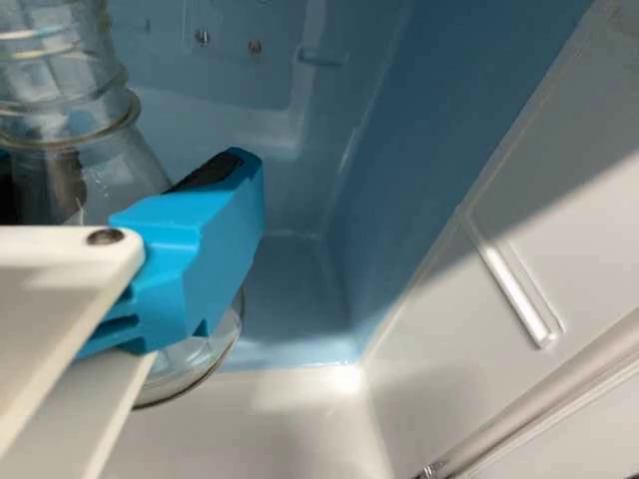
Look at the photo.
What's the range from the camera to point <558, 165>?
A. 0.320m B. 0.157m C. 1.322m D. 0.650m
B
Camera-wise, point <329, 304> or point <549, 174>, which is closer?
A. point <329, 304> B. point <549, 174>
B
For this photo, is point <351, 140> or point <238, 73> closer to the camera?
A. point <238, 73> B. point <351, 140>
A
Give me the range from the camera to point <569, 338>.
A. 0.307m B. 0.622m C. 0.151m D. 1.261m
C
